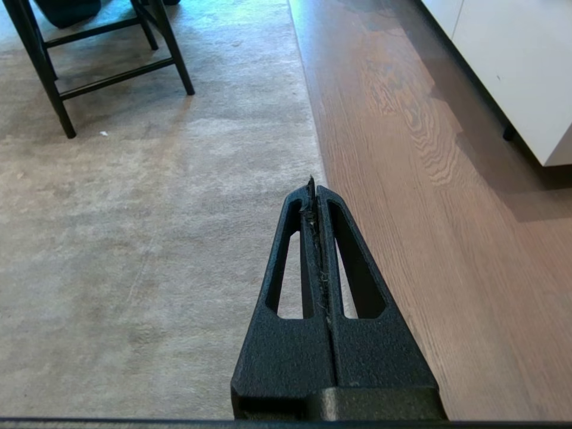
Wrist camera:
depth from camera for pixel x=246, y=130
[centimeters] 117.6 cm
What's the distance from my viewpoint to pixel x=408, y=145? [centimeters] 111.3 cm
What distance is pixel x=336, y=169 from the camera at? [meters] 1.062 m
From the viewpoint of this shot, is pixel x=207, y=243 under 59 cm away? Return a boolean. False
